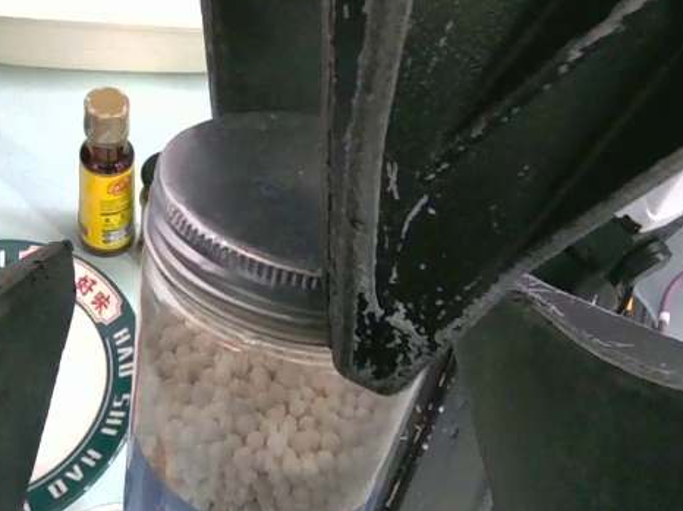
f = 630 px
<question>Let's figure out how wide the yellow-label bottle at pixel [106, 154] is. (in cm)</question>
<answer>Around 3.5cm.</answer>
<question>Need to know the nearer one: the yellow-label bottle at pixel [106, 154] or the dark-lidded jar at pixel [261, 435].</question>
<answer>The dark-lidded jar.</answer>
